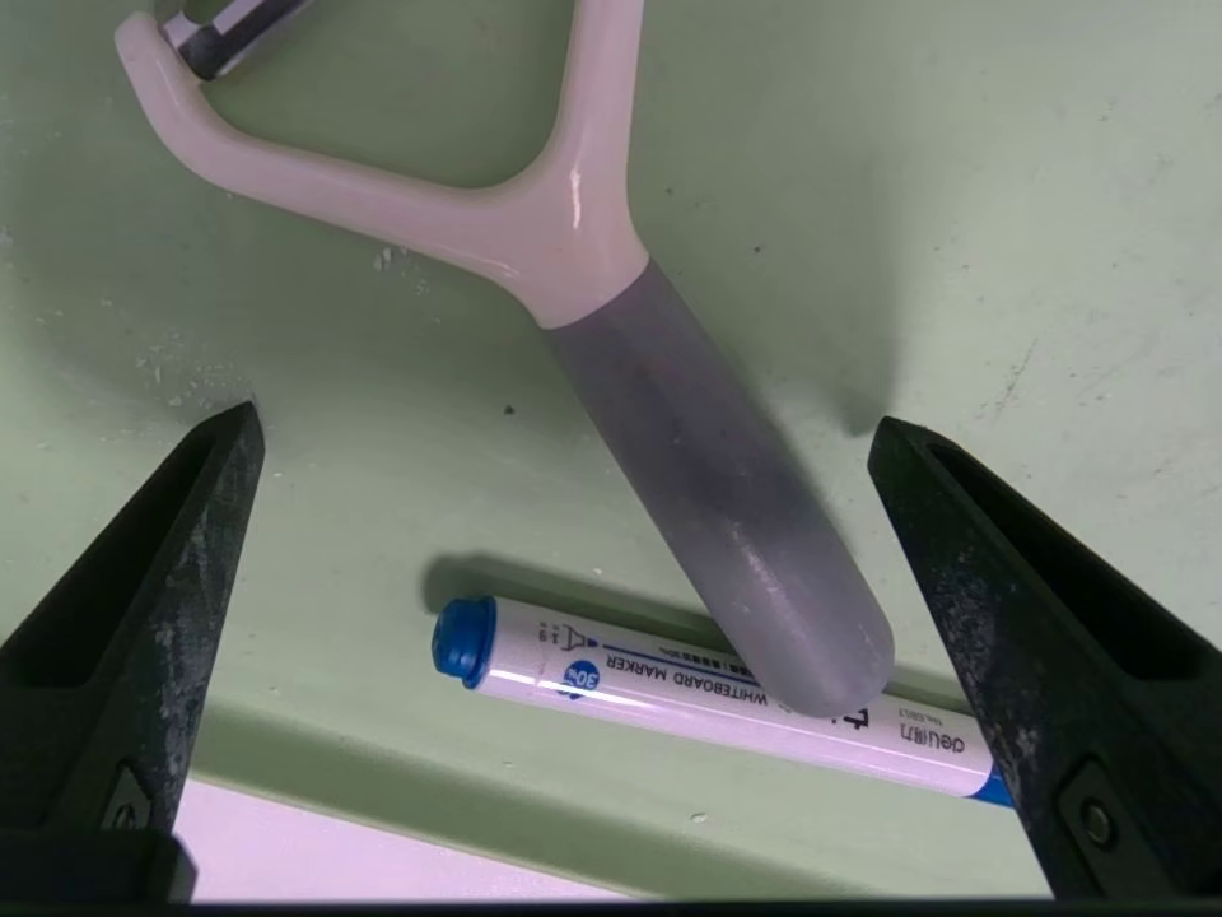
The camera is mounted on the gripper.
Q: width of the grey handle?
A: About 22 millimetres.
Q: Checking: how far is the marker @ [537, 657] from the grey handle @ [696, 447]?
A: About 45 millimetres.
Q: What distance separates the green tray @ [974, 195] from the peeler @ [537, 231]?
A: About 65 millimetres.
